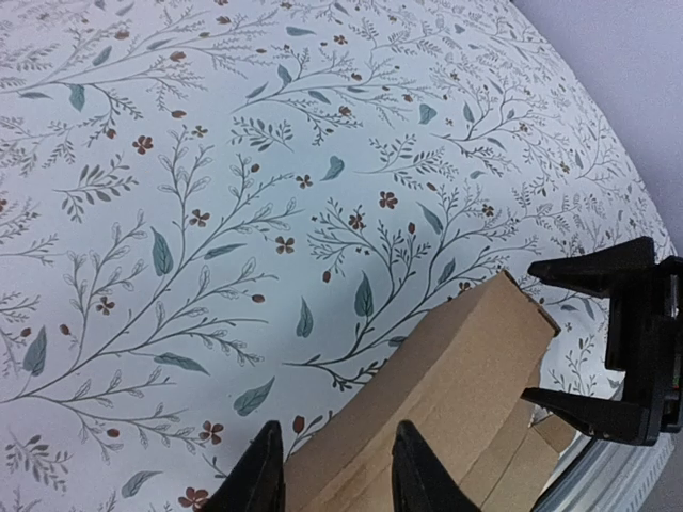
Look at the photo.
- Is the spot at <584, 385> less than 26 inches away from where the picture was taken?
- Yes
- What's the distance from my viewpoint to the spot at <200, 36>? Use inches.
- Close to 11.7 inches.
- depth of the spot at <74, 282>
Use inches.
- Approximately 7.7 inches.
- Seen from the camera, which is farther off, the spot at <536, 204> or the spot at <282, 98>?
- The spot at <536, 204> lies farther out.
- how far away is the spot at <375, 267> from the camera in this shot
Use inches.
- Close to 10.4 inches.
